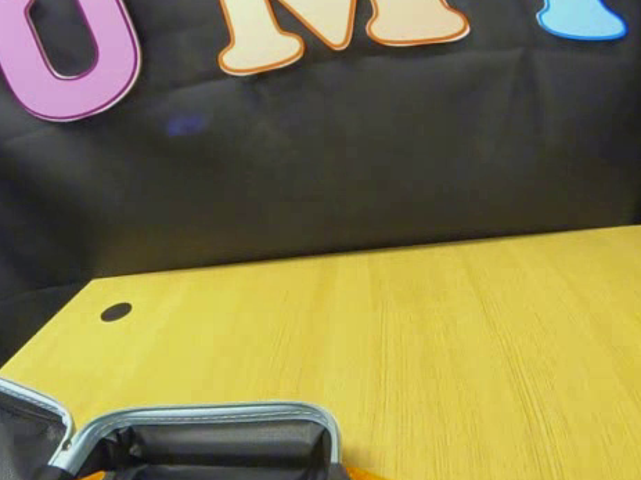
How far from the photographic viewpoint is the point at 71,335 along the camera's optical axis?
22.82 inches

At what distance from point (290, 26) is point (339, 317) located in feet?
1.522

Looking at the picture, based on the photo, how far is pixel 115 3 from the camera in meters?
0.536

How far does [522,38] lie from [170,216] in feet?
2.171

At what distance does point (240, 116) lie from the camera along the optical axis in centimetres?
62.3

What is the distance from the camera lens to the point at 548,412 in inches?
13.81

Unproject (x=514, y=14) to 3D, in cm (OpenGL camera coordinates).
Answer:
(32.3, 39.5, -54.6)

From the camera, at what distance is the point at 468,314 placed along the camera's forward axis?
524 mm

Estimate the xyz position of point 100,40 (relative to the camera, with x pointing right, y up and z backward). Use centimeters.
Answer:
(-31.4, 36.8, -56.0)

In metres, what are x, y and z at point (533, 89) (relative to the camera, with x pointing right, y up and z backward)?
(0.343, 0.268, -0.589)

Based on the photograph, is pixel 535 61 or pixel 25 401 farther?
pixel 535 61

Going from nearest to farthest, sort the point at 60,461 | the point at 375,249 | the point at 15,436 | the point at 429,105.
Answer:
the point at 60,461 → the point at 15,436 → the point at 429,105 → the point at 375,249

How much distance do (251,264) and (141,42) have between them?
450mm

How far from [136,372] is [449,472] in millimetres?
385

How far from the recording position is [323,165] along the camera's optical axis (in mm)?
656

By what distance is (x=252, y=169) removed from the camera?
65.8 cm

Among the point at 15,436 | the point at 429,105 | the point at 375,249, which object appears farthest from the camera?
the point at 375,249

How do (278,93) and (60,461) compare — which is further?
(278,93)

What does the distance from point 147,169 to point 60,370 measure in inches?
14.77

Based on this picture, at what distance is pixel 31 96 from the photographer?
1.935 feet

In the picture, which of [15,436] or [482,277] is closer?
[15,436]

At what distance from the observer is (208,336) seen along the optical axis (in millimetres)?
544

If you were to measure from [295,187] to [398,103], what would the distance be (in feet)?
0.707
